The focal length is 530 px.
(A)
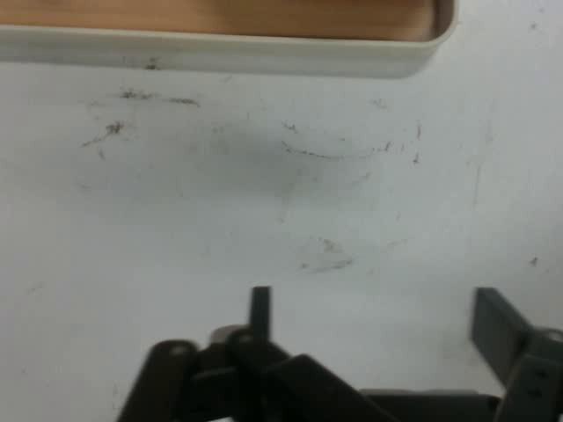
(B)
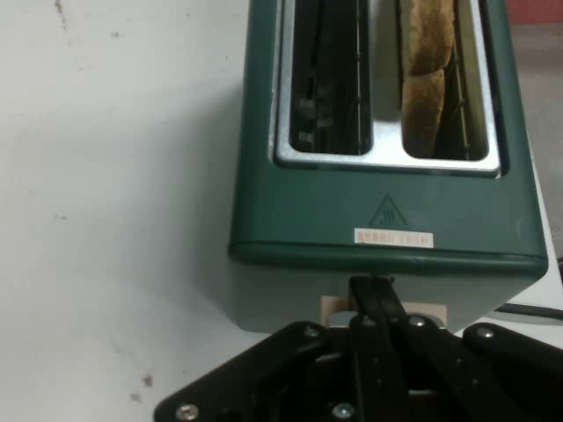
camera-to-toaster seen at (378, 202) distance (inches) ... 8.3
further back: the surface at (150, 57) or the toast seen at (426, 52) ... surface at (150, 57)
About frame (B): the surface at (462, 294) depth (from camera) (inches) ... 9.1
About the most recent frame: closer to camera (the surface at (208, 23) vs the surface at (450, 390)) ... surface at (450, 390)
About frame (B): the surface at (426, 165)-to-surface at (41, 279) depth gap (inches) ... 5.3
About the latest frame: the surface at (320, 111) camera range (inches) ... 13.2
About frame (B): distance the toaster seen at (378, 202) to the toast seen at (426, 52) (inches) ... 2.6
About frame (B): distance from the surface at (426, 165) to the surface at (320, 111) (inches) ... 5.2
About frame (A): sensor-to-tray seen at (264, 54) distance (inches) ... 12.7
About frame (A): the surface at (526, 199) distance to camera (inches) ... 12.6
